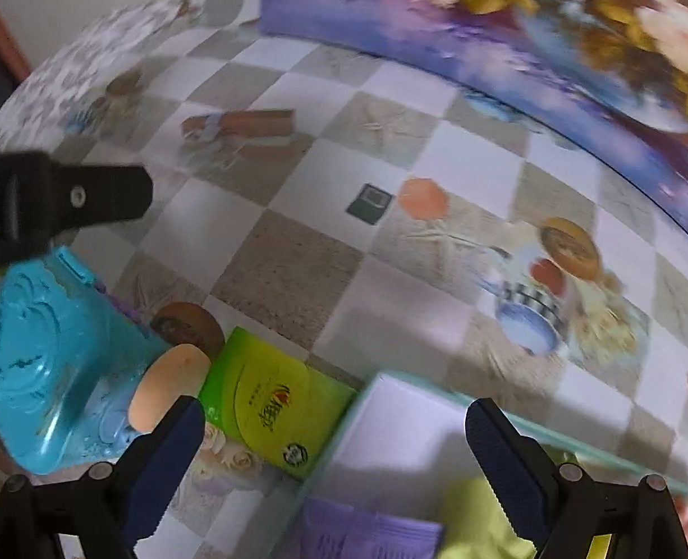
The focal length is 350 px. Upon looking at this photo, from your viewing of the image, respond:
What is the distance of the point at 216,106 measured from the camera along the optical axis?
0.240m

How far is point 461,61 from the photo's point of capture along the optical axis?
228 mm

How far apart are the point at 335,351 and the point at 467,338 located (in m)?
0.070

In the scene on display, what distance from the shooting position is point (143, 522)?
56 millimetres

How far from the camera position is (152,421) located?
4.82 inches

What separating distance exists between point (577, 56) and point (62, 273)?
335 millimetres

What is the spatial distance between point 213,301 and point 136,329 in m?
0.063

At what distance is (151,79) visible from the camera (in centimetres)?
26.6

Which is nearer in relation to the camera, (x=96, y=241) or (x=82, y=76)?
(x=96, y=241)

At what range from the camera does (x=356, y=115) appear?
22.9 cm

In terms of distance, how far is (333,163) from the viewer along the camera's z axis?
0.699 ft

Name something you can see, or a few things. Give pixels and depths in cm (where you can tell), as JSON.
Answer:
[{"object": "green tissue pack", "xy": [270, 406], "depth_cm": 14.1}, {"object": "purple cloth", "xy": [371, 551], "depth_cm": 11.0}, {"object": "small dark square", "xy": [368, 201], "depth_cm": 20.2}, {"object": "clear box", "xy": [439, 400]}]

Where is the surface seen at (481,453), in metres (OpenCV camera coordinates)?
(0.045, 0.055, 0.094)

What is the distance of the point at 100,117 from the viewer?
0.252m

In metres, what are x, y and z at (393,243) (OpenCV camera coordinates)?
(0.028, -0.020, 0.193)

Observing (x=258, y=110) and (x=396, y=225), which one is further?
(x=258, y=110)

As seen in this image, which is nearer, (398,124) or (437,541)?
(437,541)

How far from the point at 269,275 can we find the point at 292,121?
119 millimetres
